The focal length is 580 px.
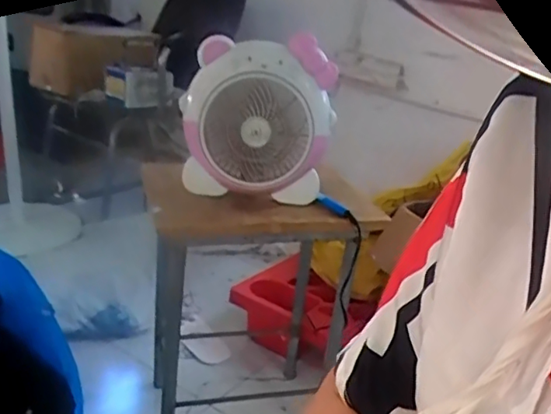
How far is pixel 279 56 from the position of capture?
3.419 feet

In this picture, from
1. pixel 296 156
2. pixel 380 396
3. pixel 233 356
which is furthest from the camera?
pixel 233 356

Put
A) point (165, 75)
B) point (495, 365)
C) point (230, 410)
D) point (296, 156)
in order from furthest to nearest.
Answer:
point (165, 75), point (230, 410), point (296, 156), point (495, 365)

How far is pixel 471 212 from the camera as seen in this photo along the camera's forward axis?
0.270 meters

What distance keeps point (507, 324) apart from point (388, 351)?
0.359ft

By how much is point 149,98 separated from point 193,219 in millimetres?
1253

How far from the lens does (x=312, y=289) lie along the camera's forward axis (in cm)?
140.3

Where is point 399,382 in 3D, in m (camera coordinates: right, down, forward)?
(0.075, 0.106, 0.352)

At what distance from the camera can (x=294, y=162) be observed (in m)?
1.095

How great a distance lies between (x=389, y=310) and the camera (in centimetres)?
35.0

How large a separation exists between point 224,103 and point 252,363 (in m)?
0.707

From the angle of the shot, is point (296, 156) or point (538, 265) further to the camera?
point (296, 156)

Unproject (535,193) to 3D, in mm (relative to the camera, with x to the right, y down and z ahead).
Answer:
(115, -6, 258)

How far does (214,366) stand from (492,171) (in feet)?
4.073

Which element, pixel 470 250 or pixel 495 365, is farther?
pixel 470 250

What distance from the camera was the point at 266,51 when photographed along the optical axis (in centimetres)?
103.7

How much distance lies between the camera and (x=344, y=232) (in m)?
1.025

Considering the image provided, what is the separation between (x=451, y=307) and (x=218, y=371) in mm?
1216

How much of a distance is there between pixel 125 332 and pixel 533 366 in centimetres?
140.3

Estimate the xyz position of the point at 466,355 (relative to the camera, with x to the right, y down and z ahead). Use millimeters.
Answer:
(86, 66, 262)

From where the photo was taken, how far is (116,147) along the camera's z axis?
2514mm

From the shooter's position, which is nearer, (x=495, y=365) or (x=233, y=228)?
(x=495, y=365)

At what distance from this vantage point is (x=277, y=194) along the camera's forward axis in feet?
3.421
